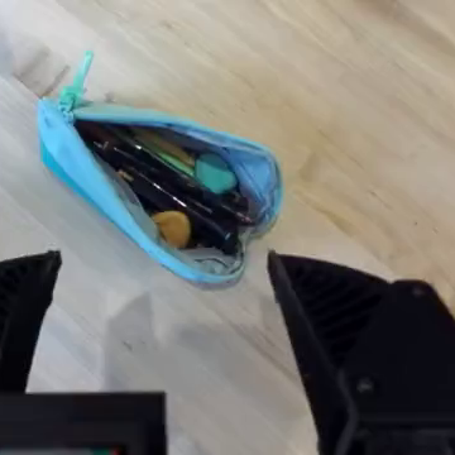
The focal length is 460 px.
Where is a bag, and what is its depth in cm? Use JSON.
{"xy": [154, 190], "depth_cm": 41.4}
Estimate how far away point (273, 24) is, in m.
0.477
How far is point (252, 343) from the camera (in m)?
0.417
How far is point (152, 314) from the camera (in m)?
0.427
